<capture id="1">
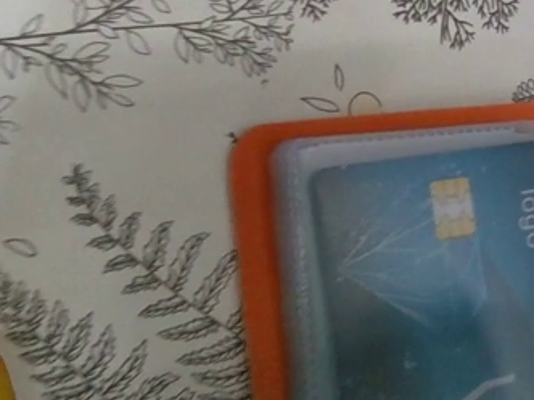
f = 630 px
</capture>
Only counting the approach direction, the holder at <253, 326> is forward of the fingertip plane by 2.0 cm.
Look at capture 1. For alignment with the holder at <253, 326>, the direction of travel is left.
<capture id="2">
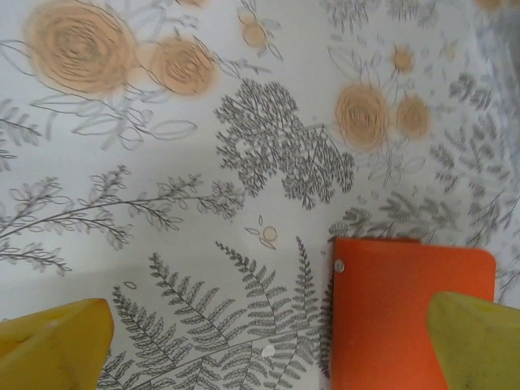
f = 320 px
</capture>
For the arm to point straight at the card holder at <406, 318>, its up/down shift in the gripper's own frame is 5.3 cm down.
